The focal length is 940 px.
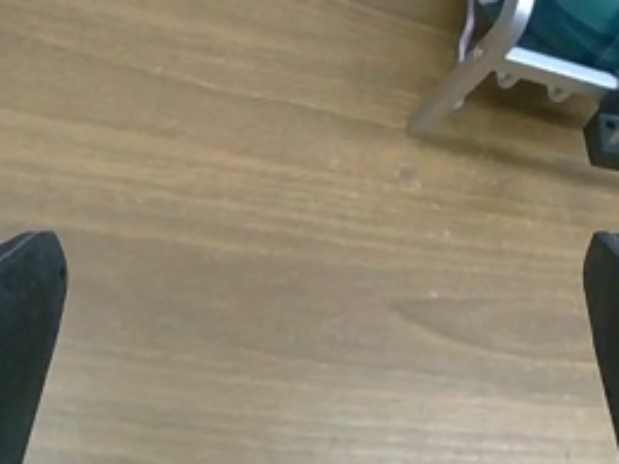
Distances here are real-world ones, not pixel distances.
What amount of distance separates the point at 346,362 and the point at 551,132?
0.491ft

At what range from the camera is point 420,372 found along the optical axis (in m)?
0.360

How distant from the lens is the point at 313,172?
375mm

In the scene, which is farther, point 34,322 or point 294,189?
point 294,189

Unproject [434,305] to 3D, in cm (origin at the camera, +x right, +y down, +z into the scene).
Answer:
(5.0, 2.9, 37.1)

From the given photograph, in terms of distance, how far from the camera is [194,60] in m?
0.376

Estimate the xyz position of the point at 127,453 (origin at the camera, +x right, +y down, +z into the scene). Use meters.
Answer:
(-0.060, 0.072, 0.319)

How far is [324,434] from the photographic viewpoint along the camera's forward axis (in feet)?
1.119

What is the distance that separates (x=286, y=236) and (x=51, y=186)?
8.9 centimetres

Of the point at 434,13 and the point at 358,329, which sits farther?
the point at 434,13

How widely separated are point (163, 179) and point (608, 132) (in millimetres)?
172

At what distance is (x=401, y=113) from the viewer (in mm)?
398

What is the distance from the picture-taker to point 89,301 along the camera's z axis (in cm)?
33.2

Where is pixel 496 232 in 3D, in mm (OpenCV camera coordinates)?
(79, 0, 391)

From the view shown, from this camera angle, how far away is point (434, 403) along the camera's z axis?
0.357 meters

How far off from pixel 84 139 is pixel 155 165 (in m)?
0.028

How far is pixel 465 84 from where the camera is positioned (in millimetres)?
353

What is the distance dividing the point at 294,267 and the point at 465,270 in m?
0.073

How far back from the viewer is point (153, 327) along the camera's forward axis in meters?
0.336

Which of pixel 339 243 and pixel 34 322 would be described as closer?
pixel 34 322

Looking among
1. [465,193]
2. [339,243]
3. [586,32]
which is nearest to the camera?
[586,32]

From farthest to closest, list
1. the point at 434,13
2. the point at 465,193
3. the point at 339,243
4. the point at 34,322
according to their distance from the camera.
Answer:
the point at 434,13 → the point at 465,193 → the point at 339,243 → the point at 34,322
